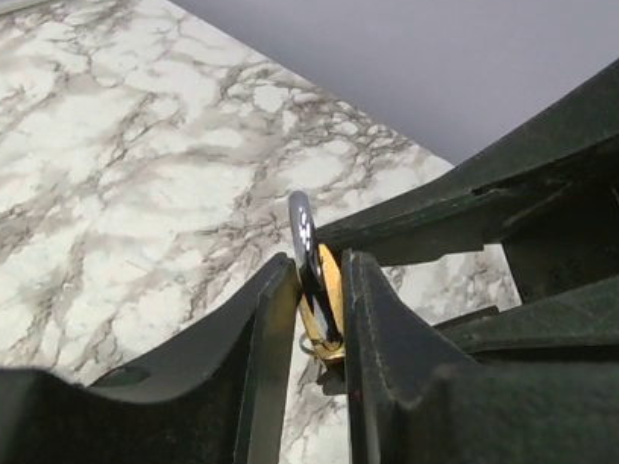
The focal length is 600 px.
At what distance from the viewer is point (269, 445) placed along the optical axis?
0.095 metres

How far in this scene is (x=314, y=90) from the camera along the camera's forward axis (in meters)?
0.721

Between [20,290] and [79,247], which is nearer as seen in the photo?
[20,290]

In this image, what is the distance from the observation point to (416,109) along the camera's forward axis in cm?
72.6

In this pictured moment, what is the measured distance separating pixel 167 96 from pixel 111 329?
0.291 m

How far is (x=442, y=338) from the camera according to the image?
0.291 feet

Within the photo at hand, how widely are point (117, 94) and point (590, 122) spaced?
1.810ft

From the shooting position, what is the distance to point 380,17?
685 mm

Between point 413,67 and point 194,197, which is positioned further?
point 413,67

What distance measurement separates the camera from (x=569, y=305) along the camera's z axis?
136 millimetres

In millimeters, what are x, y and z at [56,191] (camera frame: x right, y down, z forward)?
(-210, -34, 506)

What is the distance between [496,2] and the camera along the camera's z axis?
23.91 inches

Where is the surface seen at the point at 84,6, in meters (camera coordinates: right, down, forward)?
(-0.268, -0.269, 0.707)

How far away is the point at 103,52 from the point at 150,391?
0.660 meters

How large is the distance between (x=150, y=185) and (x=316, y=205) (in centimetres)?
15.5

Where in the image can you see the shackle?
(299,241)

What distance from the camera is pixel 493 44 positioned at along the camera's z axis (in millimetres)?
634

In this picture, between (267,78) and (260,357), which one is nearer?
(260,357)
